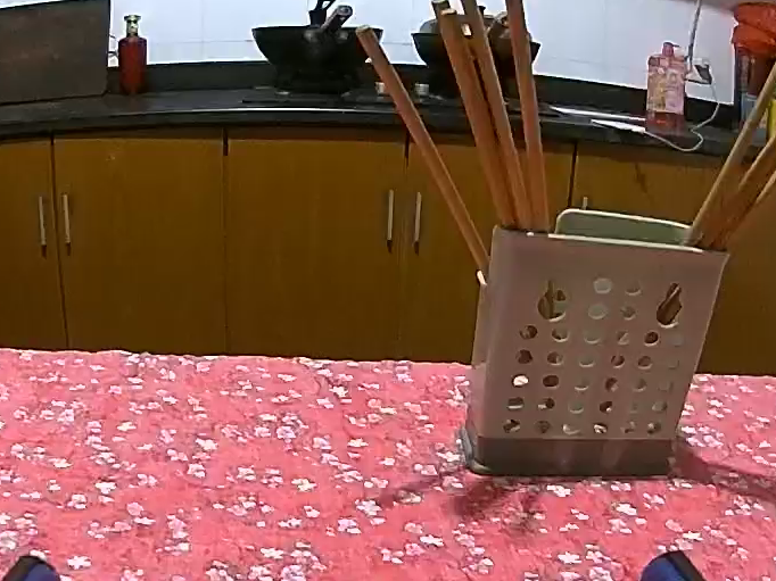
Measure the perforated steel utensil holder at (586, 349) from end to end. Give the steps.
Actual size: about 16.0 cm
Opposite edges: (577, 476), (611, 214)
Size in pixels = sqrt((611 - 577)^2 + (476 - 214)^2) = 264 px
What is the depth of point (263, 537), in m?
0.340
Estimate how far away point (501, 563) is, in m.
0.328
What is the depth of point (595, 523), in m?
0.359
